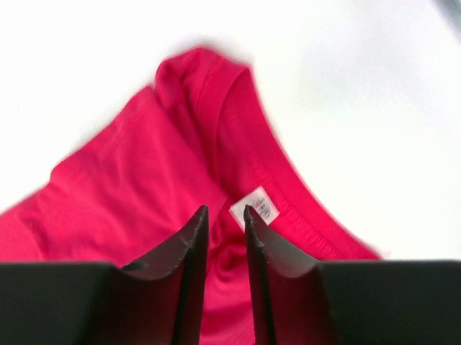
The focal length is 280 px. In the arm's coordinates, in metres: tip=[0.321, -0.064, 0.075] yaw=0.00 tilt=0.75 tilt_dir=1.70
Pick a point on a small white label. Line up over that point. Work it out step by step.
Small white label: pixel (258, 199)
Going straight down, the gripper lands at: (236, 190)
Error right in the image ≈ 0.017 m
Error up in the image ≈ -0.006 m
Image right, in the arm's axes = (cos(yaw), sin(yaw)) = (cos(0.00), sin(0.00)) = (1.000, 0.000)
Image up, in the arm's axes = (-sin(yaw), cos(yaw)) = (0.000, 1.000)
Move = error right · image right + error up · image up = 0.017 · (1.000, 0.000) + (-0.006) · (0.000, 1.000) = (0.017, -0.006) m
Target = tip + move = (0.321, -0.064) + (0.017, -0.006) = (0.338, -0.070) m
Length of the move = √(0.017² + (-0.006)²) = 0.018 m
Lined up before moving (within 0.02 m)? 0.018 < 0.02, so yes
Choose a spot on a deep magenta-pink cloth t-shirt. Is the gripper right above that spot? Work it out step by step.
Deep magenta-pink cloth t-shirt: pixel (191, 143)
Going straight down, the gripper lands at: (236, 190)
Error right in the image ≈ -0.032 m
Error up in the image ≈ 0.036 m
Image right, in the arm's axes = (cos(yaw), sin(yaw)) = (cos(0.00), sin(0.00)) = (1.000, 0.000)
Image up, in the arm's axes = (-sin(yaw), cos(yaw)) = (0.000, 1.000)
Move = error right · image right + error up · image up = -0.032 · (1.000, 0.000) + 0.036 · (0.000, 1.000) = (-0.032, 0.036) m
Target = tip + move = (0.321, -0.064) + (-0.032, 0.036) = (0.289, -0.028) m
Length of the move = √((-0.032)² + 0.036²) = 0.048 m
Lined up (within 0.02 m)? 0.048 ≥ 0.02, so no
